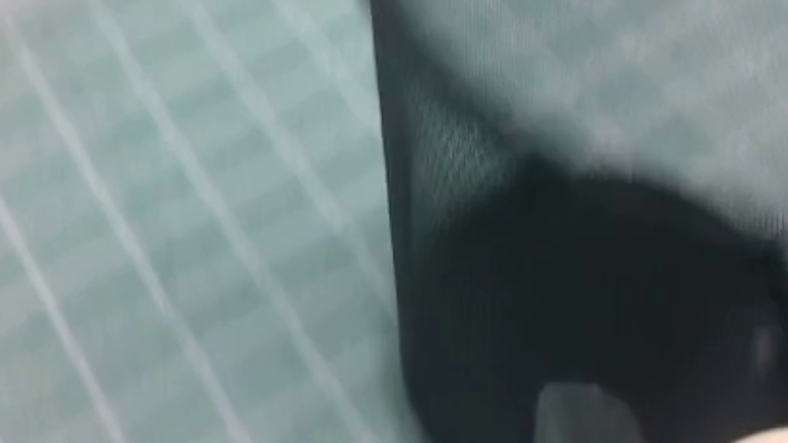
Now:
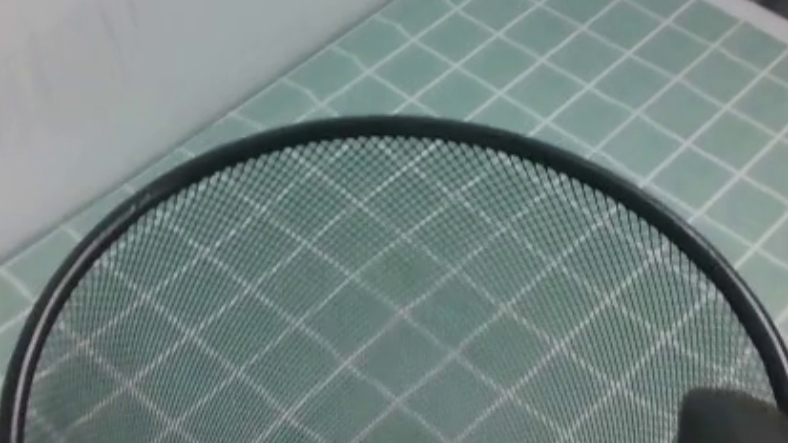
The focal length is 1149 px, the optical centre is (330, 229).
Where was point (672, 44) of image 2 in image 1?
out of view
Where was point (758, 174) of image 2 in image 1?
out of view
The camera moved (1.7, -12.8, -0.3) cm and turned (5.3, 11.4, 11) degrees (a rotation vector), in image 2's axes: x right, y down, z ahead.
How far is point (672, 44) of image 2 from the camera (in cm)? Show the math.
In image 1: out of view, so can't triangulate
Depth: about 80.3 cm
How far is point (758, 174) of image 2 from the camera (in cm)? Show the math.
In image 1: out of view, so can't triangulate
Depth: about 72.9 cm
